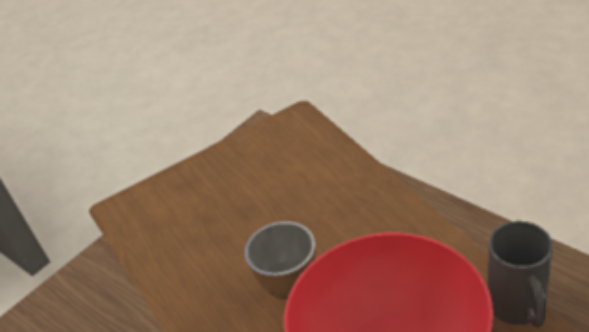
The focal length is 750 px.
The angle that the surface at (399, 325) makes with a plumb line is 90 deg.
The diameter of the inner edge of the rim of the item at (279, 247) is 3 in.
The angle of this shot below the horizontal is 41 deg.
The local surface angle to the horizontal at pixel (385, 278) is 51 deg.
